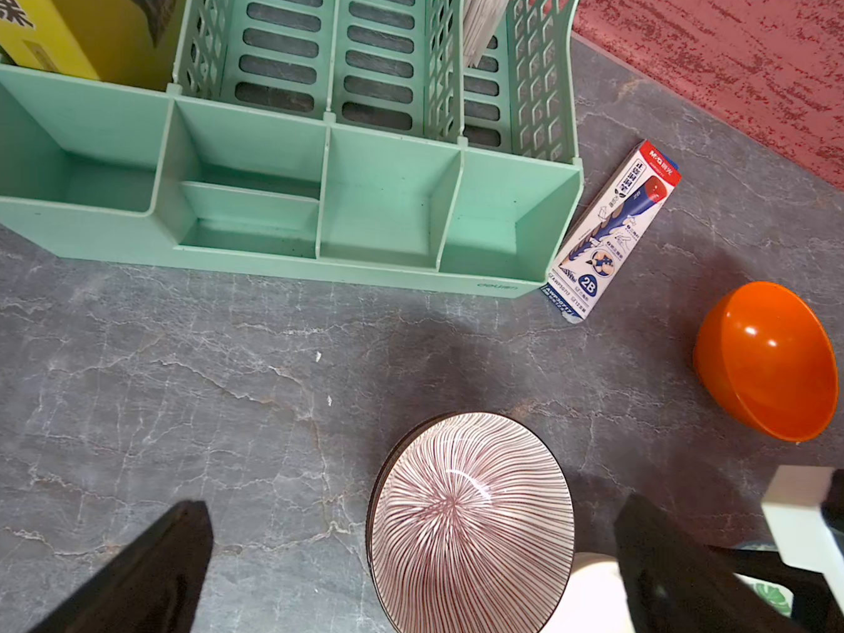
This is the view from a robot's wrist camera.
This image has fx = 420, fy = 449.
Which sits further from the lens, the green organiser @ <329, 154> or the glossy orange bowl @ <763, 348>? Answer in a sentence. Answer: From the camera's viewpoint, the farther of the glossy orange bowl @ <763, 348> and the green organiser @ <329, 154> is the glossy orange bowl.
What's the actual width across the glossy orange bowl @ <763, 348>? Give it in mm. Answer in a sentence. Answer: The glossy orange bowl @ <763, 348> is approximately 119 millimeters in width.
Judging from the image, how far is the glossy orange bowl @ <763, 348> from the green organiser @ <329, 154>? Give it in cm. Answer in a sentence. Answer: The glossy orange bowl @ <763, 348> and the green organiser @ <329, 154> are 38.7 centimeters apart.
